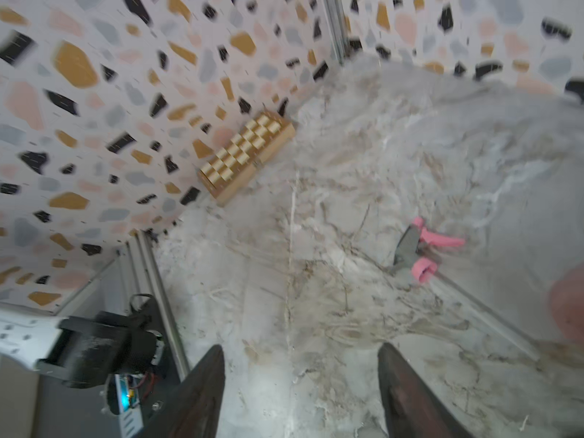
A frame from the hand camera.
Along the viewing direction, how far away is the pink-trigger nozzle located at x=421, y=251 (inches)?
Its depth is about 13.7 in.
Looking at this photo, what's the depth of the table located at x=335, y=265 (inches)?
Close to 15.4 in.
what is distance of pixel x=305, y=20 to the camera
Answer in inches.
24.2 in, roughly.
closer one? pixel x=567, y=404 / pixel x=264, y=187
Going with pixel x=567, y=404.
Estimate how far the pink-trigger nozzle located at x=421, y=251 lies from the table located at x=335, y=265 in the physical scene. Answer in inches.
Around 5.0 in.
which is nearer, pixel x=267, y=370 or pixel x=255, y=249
Pixel x=267, y=370, by the look of it.
